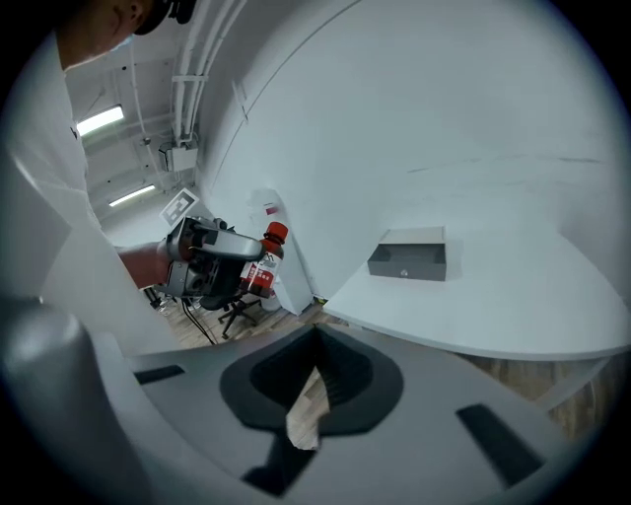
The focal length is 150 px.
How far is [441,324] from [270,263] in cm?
32.3

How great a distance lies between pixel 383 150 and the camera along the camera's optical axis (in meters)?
0.563

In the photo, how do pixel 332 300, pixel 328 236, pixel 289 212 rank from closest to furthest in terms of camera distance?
pixel 332 300 → pixel 328 236 → pixel 289 212

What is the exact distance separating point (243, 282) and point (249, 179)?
1525mm

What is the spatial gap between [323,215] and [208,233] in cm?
83.8

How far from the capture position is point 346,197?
79.6 cm

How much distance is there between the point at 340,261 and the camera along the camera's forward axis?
104.1 cm

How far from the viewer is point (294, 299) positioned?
1.331 m

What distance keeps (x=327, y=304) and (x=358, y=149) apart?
703 millimetres

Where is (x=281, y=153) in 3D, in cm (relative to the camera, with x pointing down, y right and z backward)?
(-70.8, -25.4, -94.6)

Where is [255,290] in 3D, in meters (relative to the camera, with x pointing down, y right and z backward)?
(0.046, -0.072, -0.166)

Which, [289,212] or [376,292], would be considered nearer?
[376,292]

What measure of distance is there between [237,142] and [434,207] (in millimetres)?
1772

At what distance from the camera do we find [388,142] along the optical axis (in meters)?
0.530

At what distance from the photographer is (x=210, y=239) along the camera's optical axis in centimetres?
16.1

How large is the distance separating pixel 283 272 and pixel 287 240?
27.9 centimetres

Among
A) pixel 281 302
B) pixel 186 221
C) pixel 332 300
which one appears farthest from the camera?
pixel 281 302

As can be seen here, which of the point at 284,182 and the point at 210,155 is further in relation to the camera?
the point at 210,155

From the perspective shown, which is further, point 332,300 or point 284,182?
point 284,182

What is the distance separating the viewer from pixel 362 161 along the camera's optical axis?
64.5cm

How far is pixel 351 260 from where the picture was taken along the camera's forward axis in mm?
970

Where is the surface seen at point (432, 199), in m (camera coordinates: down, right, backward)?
(-0.221, 0.491, -0.524)

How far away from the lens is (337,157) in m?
0.714
